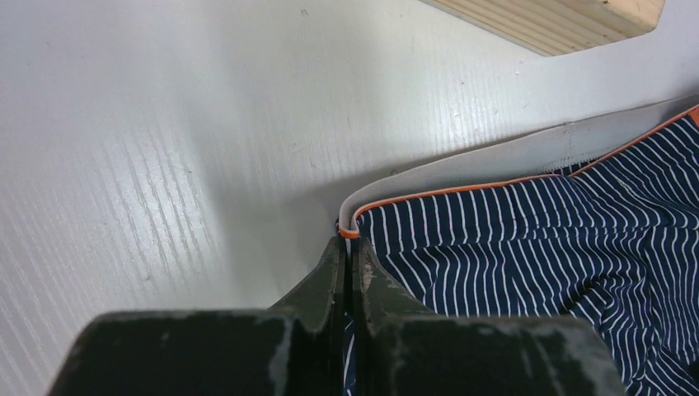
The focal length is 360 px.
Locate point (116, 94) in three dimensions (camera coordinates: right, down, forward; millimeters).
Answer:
(-90, -39, 133)

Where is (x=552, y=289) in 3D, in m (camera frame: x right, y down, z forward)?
(0.117, 0.054, 0.210)

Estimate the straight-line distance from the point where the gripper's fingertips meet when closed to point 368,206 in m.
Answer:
0.02

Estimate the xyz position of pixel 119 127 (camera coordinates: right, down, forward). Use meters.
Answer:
(-0.090, -0.027, 0.135)

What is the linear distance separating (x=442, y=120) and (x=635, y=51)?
13.9 centimetres

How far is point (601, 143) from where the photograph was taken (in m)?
0.21

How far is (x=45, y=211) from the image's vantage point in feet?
0.43

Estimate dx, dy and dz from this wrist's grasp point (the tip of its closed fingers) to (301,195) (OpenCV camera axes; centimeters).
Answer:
(-2.2, -2.0, 1.2)

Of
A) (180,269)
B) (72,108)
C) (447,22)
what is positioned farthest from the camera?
(447,22)

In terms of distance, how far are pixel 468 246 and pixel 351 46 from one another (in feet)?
0.38

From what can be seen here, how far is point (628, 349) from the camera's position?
9.66 inches

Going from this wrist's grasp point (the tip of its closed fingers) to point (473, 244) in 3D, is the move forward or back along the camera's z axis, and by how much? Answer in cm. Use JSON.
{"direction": "forward", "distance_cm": 3.8}

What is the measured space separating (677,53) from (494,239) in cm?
17.5

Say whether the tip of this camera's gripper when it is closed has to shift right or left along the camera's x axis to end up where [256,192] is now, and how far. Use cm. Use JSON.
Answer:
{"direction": "left", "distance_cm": 4.1}

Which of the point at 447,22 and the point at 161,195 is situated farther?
the point at 447,22

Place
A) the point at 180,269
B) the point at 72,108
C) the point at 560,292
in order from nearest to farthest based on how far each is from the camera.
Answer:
the point at 72,108, the point at 180,269, the point at 560,292

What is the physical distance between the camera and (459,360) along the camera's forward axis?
3.2 centimetres

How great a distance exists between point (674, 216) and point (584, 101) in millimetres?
103

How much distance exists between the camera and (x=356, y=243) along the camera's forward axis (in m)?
0.13

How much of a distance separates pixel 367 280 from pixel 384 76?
0.11 m

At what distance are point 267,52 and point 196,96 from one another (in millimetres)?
34

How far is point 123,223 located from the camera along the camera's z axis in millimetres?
140

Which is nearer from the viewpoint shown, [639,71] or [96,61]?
[96,61]

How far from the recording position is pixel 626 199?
0.22 meters

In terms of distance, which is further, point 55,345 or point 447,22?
point 447,22

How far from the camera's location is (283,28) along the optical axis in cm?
14.8

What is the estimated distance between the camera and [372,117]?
166 mm
